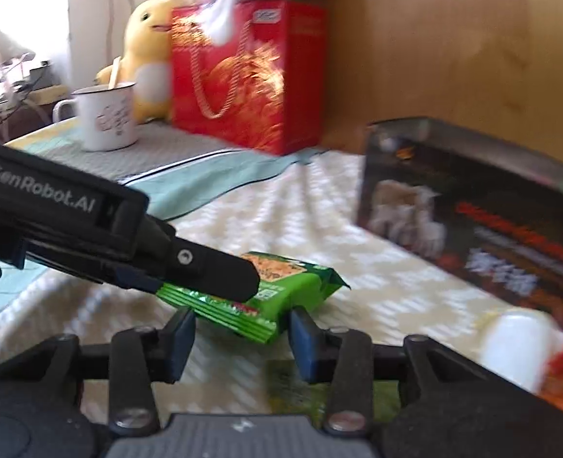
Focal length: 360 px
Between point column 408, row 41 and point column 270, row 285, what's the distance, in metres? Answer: around 0.37 metres
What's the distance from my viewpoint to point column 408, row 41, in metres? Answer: around 0.37 metres
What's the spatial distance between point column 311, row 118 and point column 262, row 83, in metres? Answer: around 0.09 metres
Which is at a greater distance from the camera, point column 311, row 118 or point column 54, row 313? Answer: point column 311, row 118
